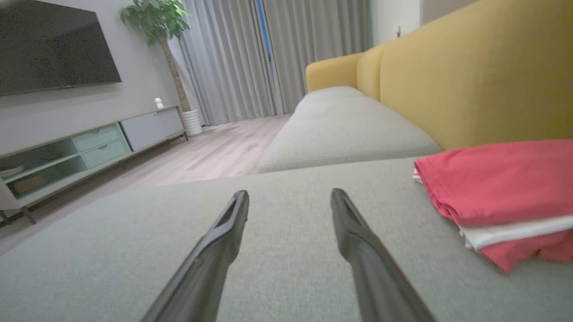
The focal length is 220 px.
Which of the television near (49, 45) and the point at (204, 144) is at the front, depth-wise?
The television near (49, 45).
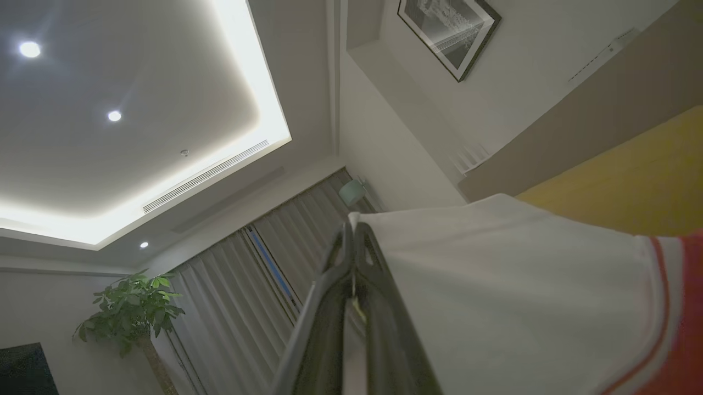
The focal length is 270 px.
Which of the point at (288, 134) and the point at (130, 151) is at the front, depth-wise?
The point at (130, 151).
